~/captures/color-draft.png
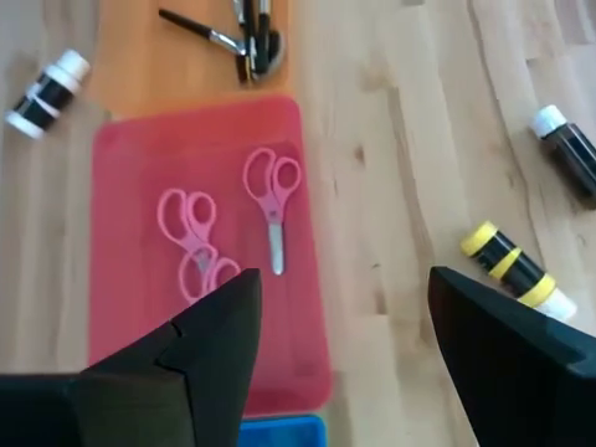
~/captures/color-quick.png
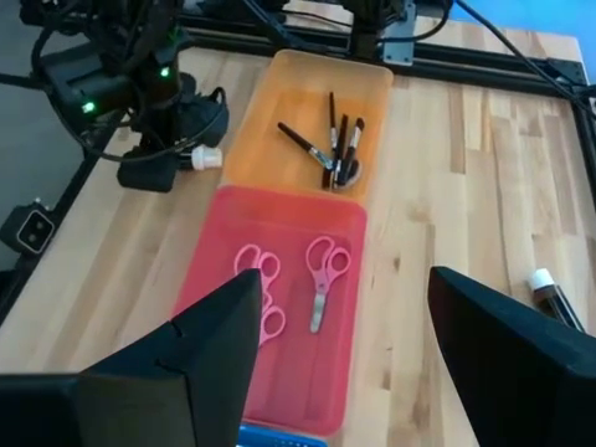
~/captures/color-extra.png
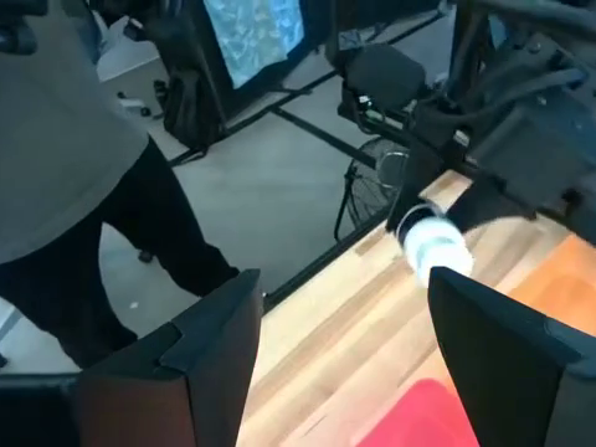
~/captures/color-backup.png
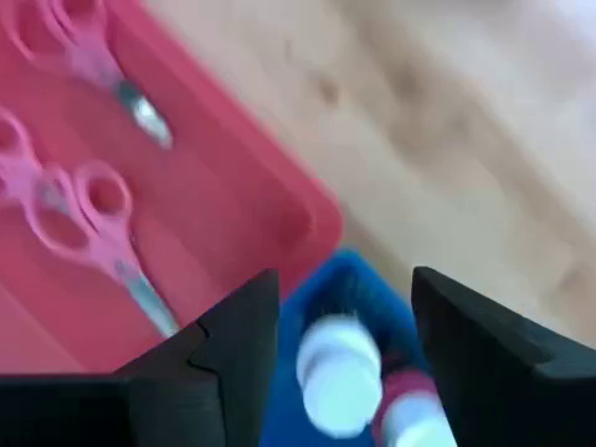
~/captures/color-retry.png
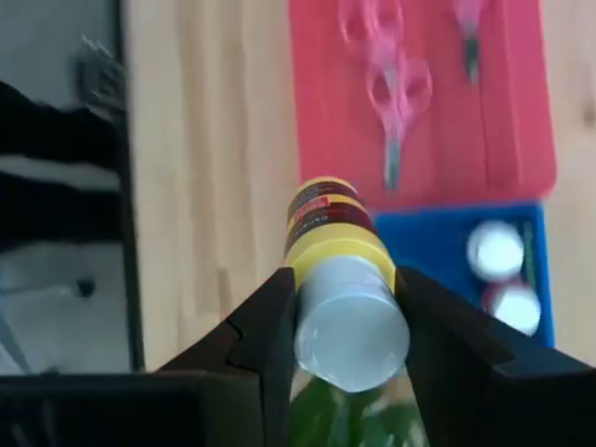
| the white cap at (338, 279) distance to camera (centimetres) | 9.7 |
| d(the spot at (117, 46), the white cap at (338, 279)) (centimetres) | 47.6 |
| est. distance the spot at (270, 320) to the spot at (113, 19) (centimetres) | 50.9 |
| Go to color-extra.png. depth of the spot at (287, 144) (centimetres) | 232.2 |
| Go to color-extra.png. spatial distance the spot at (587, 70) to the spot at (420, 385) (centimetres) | 30.5 |
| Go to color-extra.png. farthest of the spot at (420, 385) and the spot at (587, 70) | spot at (420, 385) |
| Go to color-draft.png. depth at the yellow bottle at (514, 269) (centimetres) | 32.0 |
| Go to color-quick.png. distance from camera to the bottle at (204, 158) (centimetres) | 57.9 |
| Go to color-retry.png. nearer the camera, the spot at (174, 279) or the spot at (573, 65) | spot at (573, 65) |
